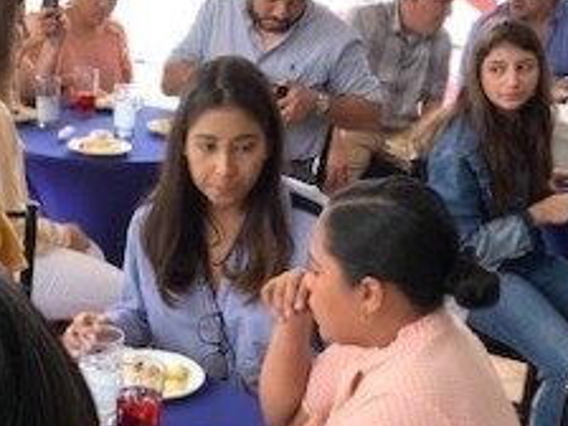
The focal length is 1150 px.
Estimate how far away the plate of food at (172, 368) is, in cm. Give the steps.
Edge pixels: (122, 354), (204, 384)
True span ~ 15.9 cm
Span in the image = sqrt((204 - 122)**2 + (384 - 354)**2) = 87 px
Distance = focal length * true span / span in the image = 1150 * 15.9 / 87 = 210.2 cm
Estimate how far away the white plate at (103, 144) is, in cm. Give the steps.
Edge pixels: (67, 144), (130, 144)
True span ~ 19.2 cm
Span in the image = 130 - 67 = 63 px
Distance = focal length * true span / span in the image = 1150 * 19.2 / 63 = 350.5 cm
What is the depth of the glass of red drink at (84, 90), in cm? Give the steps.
Edge pixels: (88, 68), (83, 112)
True span ~ 16.0 cm
Span in the image = sqrt((88 - 83)**2 + (112 - 68)**2) = 44 px
Distance = focal length * true span / span in the image = 1150 * 16.0 / 44 = 418.2 cm
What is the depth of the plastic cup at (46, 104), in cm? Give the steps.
Edge pixels: (48, 76), (48, 126)
True span ~ 16.9 cm
Span in the image = 126 - 76 = 50 px
Distance = focal length * true span / span in the image = 1150 * 16.9 / 50 = 388.7 cm
